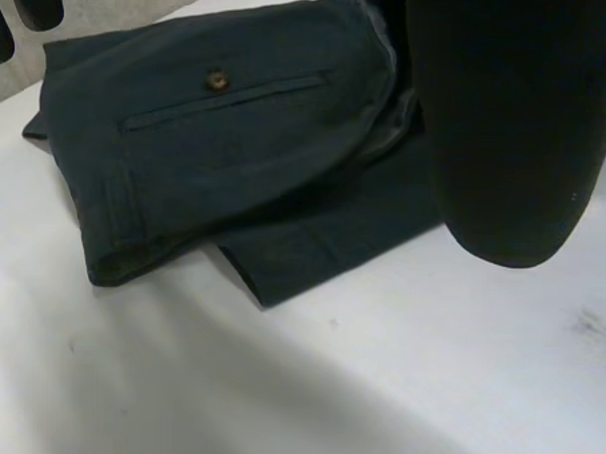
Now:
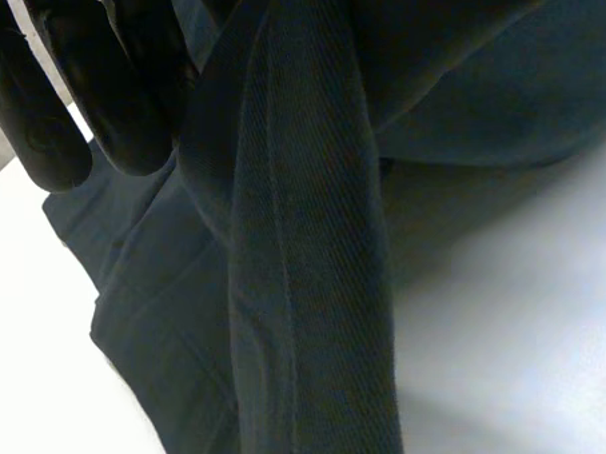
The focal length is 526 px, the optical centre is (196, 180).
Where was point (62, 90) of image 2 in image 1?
[127, 19]
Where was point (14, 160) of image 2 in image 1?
hidden
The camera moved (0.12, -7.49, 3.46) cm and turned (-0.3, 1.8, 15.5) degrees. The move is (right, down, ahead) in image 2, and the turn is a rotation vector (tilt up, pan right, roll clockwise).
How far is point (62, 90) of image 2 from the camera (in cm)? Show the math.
Same point in image 1: (127, 19)
Lens distortion: small
Without the rotation = (127, 19) rotated by (0.3, -1.8, -15.5) degrees = (69, 42)
Disparity in y = 42 − 90 = -48 px
Pixels from centre = 42 − 180 = -138 px
Depth = (focal length × move down − pixels from centre × move ahead) ÷ disparity = (526 × (-7.49) − (-138) × 3.46) ÷ (-48) = (-3939.74 − (-477.48)) ÷ (-48) = -3462.26 ÷ (-48) = 72.1 cm
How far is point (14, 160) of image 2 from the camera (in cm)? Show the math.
Same point in image 1: hidden, so can't triangulate
Depth ≈ 67.2 cm
